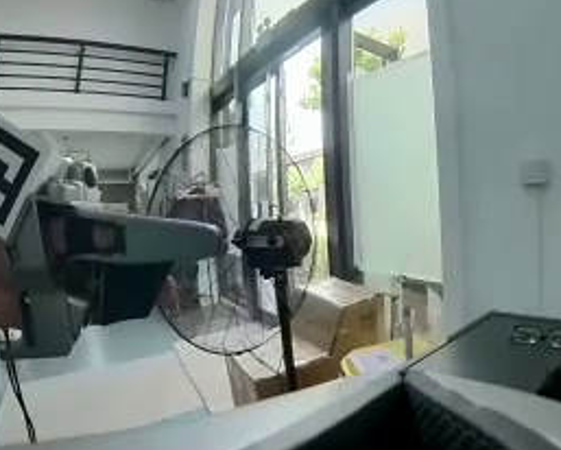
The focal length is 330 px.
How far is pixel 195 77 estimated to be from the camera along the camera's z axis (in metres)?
4.247

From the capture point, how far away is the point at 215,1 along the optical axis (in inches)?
167.99

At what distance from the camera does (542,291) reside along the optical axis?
31.67 inches

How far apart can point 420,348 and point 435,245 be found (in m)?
0.542

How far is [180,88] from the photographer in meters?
4.681

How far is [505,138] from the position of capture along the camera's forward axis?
0.878m

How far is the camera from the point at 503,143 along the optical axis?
0.888 m

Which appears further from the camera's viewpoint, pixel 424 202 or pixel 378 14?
pixel 378 14

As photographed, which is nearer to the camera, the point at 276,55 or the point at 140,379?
the point at 140,379

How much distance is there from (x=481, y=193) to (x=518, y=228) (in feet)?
0.608

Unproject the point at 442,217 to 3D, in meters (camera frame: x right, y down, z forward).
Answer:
(0.593, -0.026, 1.117)

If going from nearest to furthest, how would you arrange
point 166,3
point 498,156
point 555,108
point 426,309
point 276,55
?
point 555,108 → point 498,156 → point 426,309 → point 276,55 → point 166,3

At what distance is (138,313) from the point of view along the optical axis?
29.7 centimetres

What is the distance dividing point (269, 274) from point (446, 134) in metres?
0.812

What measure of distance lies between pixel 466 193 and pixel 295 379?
0.915 meters

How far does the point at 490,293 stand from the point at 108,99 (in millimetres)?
5235

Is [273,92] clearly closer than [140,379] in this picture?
No

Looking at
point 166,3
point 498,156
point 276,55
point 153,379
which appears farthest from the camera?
point 166,3

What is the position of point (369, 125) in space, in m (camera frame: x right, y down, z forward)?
(0.518, -0.608, 1.887)

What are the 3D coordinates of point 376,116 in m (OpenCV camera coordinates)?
(0.543, -0.648, 1.830)

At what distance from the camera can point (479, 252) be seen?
1.010m

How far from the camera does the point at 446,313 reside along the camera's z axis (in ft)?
3.711

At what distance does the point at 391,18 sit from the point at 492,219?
143.7 centimetres
